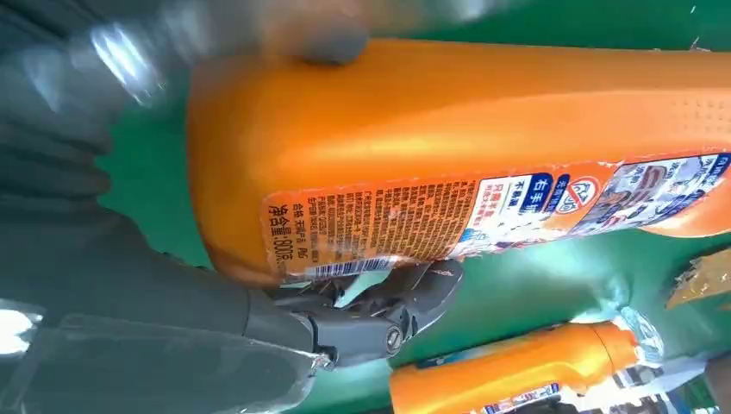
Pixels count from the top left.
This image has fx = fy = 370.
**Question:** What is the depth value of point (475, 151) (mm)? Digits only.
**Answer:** 98

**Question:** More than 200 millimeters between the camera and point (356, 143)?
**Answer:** No.

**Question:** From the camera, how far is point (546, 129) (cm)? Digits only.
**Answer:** 10.2

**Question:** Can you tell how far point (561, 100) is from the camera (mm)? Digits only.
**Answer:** 101

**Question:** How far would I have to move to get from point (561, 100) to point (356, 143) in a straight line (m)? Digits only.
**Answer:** 0.059

